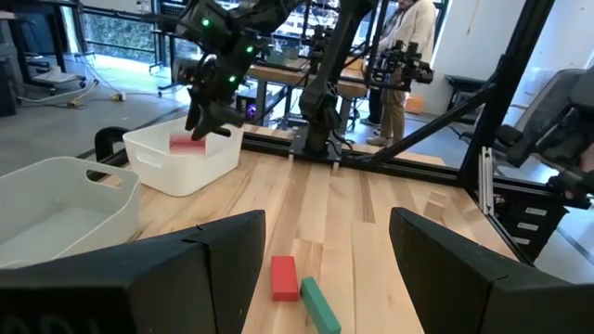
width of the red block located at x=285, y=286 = 3 centimetres.
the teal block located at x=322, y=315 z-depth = 31 centimetres.
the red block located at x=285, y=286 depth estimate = 35 centimetres.
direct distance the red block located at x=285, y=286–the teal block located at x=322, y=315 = 6 centimetres.
